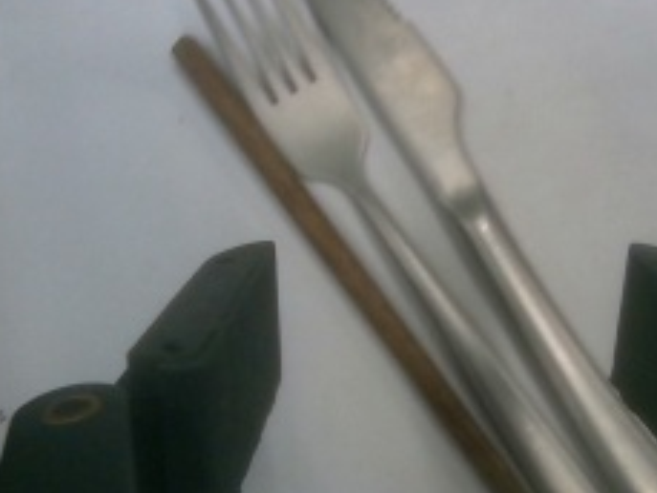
distance from camera to the brown chopstick @ (345, 273)? Round it. Reply in plain English.
Estimated at 15 cm.
Along the viewing direction, how far away is the fork @ (322, 139)? Round it. Reply in plain English.
Depth: 16 cm.
Relative to the camera, is point (7, 55) nearer than point (621, 460)?
nope
At what distance from the camera does the knife @ (460, 207) appear? Round it. Reply in plain English.
I'd say 16 cm.
Calculate the distance from the fork @ (322, 139) to point (621, 460). Round it. Reply in plain English.
It's about 11 cm.
